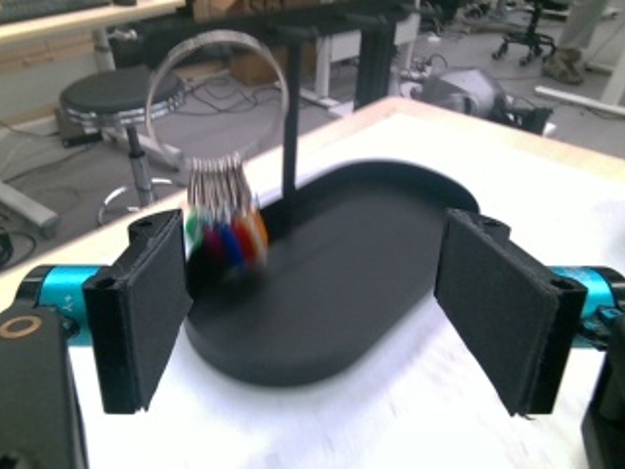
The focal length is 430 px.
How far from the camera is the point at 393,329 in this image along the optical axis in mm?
314

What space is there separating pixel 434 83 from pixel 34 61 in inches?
64.74

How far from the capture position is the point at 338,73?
262.0cm

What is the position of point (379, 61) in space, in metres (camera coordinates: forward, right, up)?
(1.337, 0.206, 0.538)

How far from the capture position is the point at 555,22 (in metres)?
3.500

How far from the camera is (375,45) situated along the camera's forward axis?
130.8 cm

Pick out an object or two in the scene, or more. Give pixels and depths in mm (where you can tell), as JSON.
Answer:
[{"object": "tags", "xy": [223, 233], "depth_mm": 309}, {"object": "ring", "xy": [217, 88]}]

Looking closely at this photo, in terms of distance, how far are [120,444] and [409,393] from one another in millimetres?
179

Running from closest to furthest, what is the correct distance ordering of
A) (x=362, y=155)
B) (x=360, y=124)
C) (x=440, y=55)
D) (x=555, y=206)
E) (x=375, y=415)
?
(x=375, y=415)
(x=555, y=206)
(x=362, y=155)
(x=360, y=124)
(x=440, y=55)

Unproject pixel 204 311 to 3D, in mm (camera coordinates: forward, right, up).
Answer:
(319, -84, -59)

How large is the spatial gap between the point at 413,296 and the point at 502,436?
0.101 metres

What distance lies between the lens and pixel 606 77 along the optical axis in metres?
2.782

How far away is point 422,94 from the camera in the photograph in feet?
6.833

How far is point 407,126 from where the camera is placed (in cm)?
61.2

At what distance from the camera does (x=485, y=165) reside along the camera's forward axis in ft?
1.716

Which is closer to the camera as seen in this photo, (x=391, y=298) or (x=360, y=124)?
(x=391, y=298)

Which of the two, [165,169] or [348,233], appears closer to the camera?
[348,233]

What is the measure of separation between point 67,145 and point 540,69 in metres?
2.902
